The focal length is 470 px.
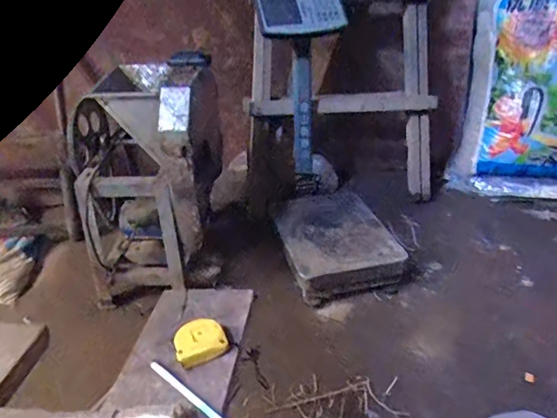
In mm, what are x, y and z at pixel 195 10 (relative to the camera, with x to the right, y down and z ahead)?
(-281, -672, 1586)

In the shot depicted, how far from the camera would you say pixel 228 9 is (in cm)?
154.9

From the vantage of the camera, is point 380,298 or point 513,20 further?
point 513,20

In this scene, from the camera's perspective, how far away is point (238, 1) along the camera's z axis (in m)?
1.530

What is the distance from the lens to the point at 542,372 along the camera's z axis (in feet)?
4.043

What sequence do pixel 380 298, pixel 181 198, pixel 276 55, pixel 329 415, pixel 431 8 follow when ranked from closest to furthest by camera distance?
pixel 329 415 → pixel 181 198 → pixel 380 298 → pixel 276 55 → pixel 431 8

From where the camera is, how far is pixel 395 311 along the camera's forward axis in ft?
4.144

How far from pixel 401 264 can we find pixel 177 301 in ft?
2.565

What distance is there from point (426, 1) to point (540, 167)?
2.260 feet

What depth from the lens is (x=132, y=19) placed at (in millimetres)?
1657

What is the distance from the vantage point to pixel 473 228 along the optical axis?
1.558 metres

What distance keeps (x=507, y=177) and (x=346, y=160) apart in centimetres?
55.7

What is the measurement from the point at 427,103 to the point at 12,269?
1.450 m

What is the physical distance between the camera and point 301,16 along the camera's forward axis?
1.391 meters

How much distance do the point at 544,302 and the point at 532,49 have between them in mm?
794

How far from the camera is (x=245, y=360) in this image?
1.076 m

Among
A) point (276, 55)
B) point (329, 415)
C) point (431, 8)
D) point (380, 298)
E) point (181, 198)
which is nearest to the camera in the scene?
point (329, 415)

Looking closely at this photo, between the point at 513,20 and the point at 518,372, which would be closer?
the point at 518,372

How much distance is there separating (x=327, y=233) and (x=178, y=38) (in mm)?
875

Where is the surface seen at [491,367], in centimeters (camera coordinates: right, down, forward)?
(55.9, 41.5, 122.9)

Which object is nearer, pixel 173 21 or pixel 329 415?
pixel 329 415

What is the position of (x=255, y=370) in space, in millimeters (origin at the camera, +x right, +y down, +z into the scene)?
(-52, 366, 1062)

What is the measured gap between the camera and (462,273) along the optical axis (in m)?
1.397
